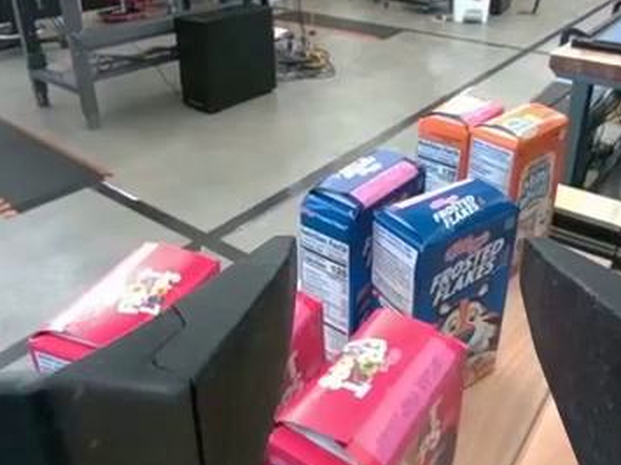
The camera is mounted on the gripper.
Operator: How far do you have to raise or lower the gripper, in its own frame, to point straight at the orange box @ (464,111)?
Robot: The TCP, moving up or down in the gripper frame to center on the orange box @ (464,111), needs to go 53 mm down.
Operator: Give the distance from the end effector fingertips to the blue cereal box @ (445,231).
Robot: It measures 178 mm.
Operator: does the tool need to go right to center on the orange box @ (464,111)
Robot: yep
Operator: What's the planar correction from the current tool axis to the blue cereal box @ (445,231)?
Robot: It's 29 mm to the right and 73 mm down in the gripper's frame.
